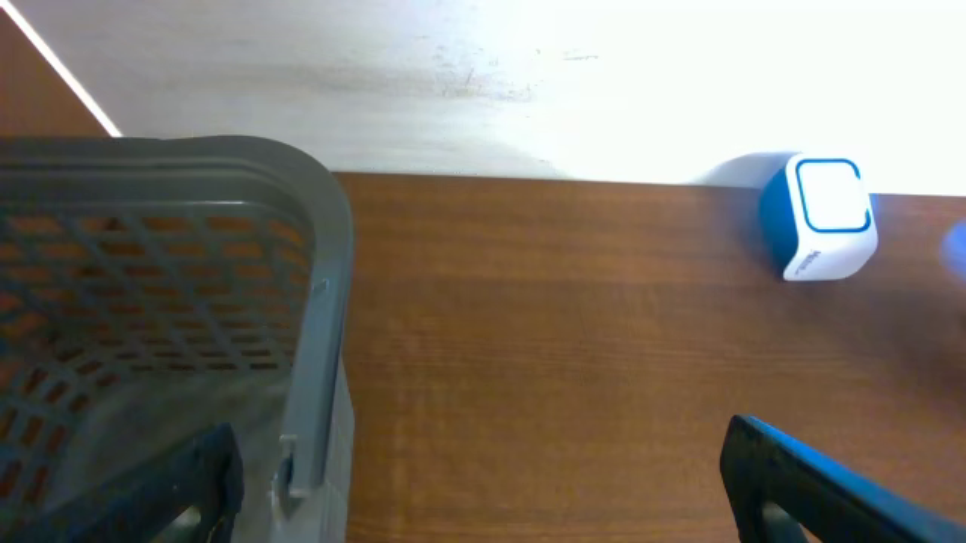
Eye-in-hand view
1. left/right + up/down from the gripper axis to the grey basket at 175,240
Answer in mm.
Shift 180 mm left and 36 mm down.
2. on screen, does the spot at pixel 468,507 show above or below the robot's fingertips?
In the picture, the spot at pixel 468,507 is below the robot's fingertips.
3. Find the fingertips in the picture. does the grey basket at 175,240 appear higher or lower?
The grey basket at 175,240 is higher in the picture.
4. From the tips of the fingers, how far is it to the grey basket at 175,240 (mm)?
It measures 267 mm.
